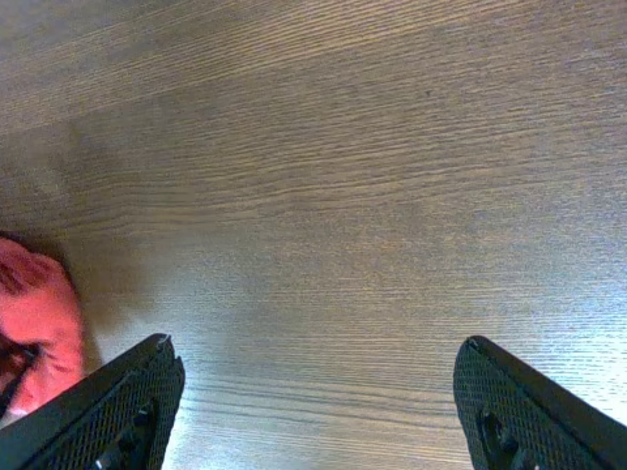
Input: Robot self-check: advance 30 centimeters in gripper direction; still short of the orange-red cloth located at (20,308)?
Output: no
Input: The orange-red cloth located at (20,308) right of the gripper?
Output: no
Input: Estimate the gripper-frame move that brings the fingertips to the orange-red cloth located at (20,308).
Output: left 25.2 centimeters, down 13.5 centimeters, forward 22.4 centimeters
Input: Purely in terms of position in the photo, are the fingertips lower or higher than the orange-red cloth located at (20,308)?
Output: lower
